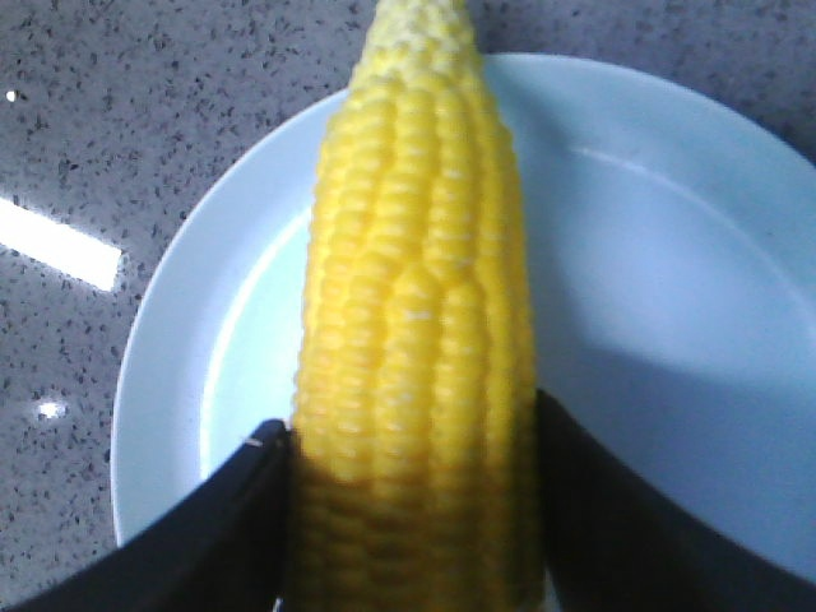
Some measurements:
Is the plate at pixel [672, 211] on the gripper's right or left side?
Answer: right
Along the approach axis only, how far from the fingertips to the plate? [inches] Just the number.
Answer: 1.5
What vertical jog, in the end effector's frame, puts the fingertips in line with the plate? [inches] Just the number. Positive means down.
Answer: -1.5
